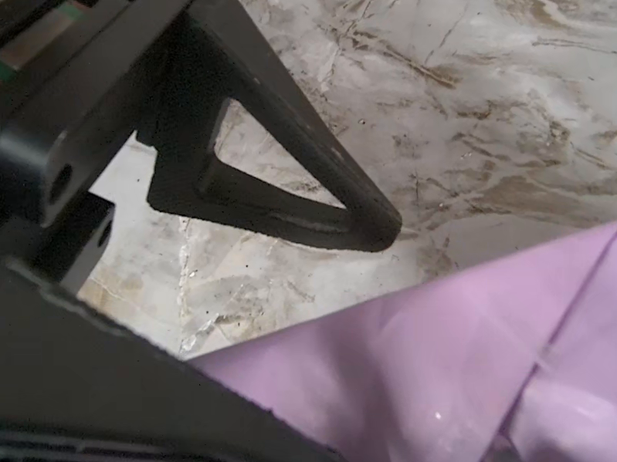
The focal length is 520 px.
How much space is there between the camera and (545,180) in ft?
0.782

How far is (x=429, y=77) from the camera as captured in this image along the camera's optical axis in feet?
0.926

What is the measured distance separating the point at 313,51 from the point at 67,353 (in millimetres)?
278

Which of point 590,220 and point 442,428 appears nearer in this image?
point 442,428

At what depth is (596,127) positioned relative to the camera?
235 millimetres

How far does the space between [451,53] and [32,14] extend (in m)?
0.230

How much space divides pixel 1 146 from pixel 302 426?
0.076m

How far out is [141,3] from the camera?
0.389ft

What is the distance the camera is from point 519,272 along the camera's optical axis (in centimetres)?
10.9

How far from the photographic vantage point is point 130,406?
81 mm

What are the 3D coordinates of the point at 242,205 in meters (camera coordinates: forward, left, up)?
(0.161, 0.020, 0.008)

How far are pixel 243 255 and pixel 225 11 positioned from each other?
18.0 cm

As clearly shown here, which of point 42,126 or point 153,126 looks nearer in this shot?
point 42,126

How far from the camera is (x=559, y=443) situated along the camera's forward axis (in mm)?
92

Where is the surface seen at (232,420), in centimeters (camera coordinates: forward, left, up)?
(9.0, 1.2, -2.9)

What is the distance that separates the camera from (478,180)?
9.94 inches

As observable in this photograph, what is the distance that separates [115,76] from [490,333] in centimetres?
8.9

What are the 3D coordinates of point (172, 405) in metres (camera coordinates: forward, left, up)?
(0.084, 0.020, -0.025)

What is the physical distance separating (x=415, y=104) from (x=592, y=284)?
19.5 centimetres

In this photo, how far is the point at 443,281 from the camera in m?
0.115

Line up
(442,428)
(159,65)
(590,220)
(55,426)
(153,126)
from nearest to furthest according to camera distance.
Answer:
(55,426) → (442,428) → (159,65) → (153,126) → (590,220)

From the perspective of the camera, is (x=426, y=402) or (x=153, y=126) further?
(x=153, y=126)

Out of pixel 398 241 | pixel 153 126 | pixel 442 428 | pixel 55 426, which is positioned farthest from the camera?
pixel 398 241
